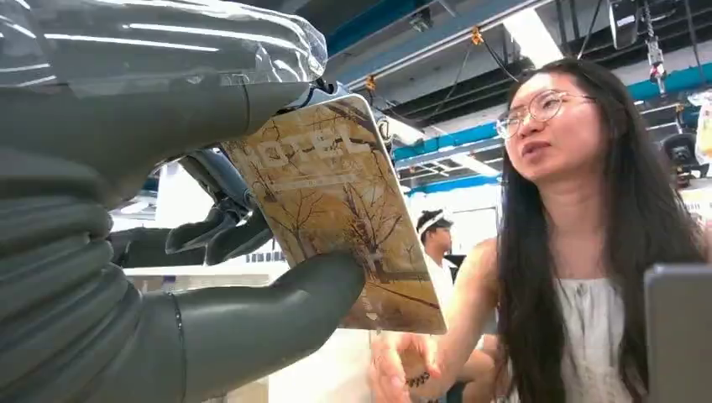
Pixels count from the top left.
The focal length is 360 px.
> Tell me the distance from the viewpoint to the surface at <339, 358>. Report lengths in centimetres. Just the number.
55.4
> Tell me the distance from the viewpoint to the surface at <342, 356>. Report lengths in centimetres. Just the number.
55.8
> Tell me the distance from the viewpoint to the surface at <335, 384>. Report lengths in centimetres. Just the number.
54.2
